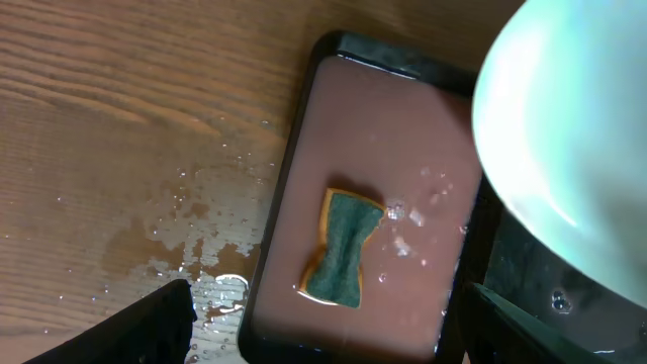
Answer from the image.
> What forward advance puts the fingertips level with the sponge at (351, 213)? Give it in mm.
162 mm
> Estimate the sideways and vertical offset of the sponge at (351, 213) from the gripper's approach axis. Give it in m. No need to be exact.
Right: 0.02 m; down: 0.07 m
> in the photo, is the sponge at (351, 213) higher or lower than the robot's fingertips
Higher
